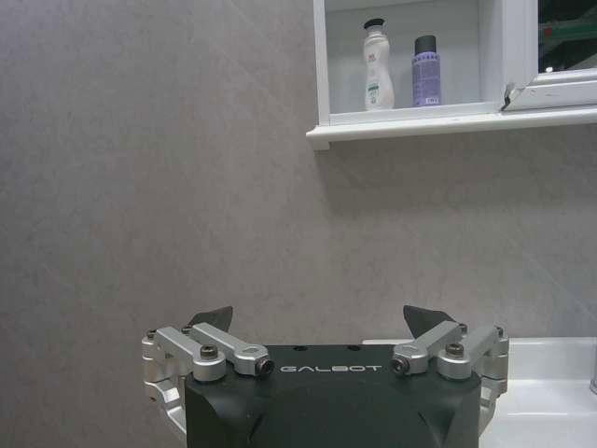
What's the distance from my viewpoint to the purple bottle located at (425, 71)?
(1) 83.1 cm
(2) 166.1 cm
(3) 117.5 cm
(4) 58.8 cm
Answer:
(4)
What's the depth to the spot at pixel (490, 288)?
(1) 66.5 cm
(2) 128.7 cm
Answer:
(1)
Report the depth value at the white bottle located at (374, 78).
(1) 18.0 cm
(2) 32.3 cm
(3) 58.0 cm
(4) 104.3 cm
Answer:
(3)
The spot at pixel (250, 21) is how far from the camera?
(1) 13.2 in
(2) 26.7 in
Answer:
(2)
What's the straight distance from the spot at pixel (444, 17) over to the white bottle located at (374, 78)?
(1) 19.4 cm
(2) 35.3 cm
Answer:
(1)
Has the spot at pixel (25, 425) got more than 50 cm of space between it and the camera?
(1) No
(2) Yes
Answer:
(2)
